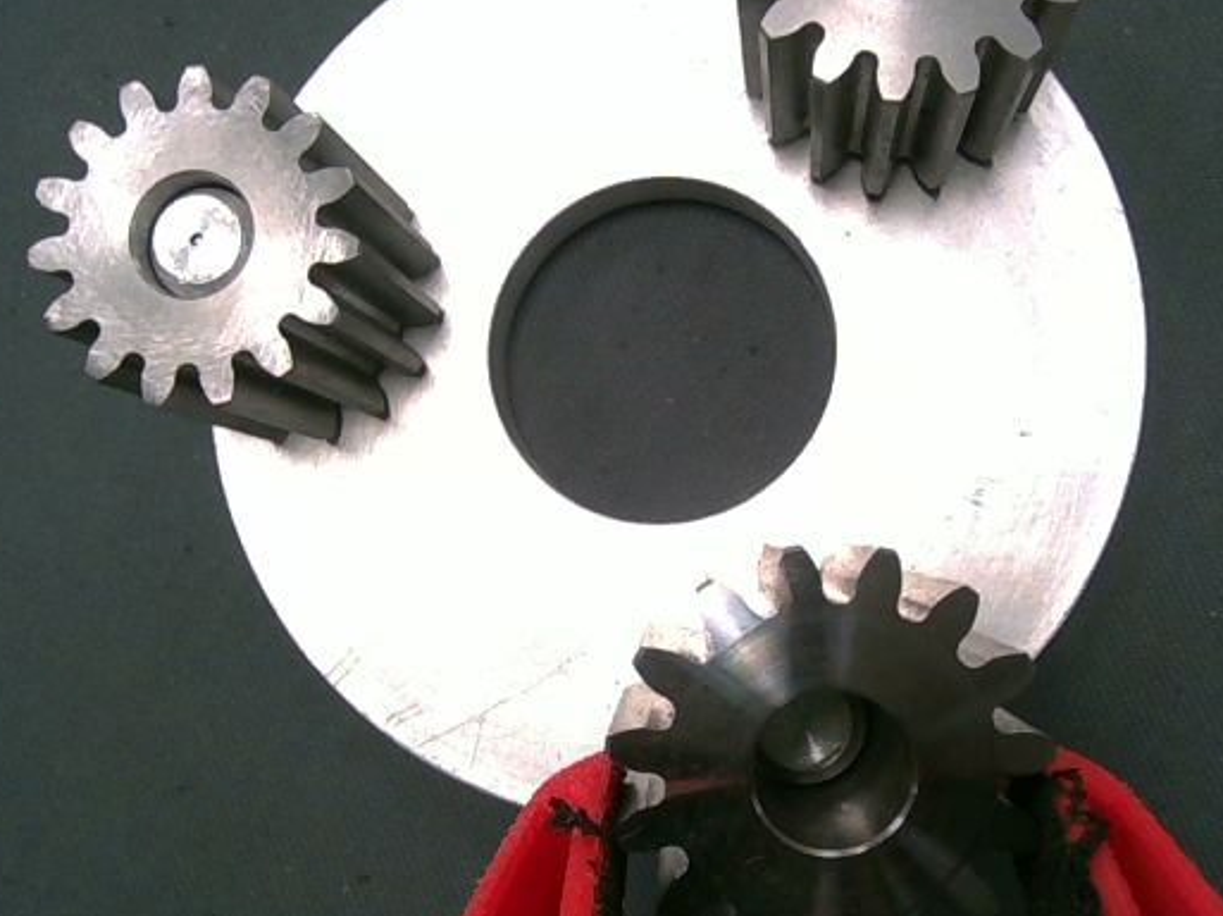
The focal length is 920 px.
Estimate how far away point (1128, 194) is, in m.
0.139
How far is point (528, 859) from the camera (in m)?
0.079
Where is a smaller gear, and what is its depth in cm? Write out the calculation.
Position in the image: (241, 263)
Edges: (191, 410), (286, 97)
Apparent size = sqrt((286 - 191)^2 + (410 - 97)^2) = 327 px
Real size ≈ 4.2 cm
Distance from the camera = focal length * real size / apparent size = 920 * 4.2 / 327 = 11.8 cm
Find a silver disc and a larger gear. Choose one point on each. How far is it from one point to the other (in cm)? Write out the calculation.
Silver disc: pixel (470, 609), depth ≈ 13.5 cm
Larger gear: pixel (826, 743), depth ≈ 9.0 cm
Difference across the image ≈ 4.9 cm
Depth difference = 13.5 - 9.0 = 4.5 cm
Total distance = sqrt(difference across the image^2 + depth difference^2) = sqrt(4.9^2 + 4.5^2) = 6.7 cm
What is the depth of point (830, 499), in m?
0.133
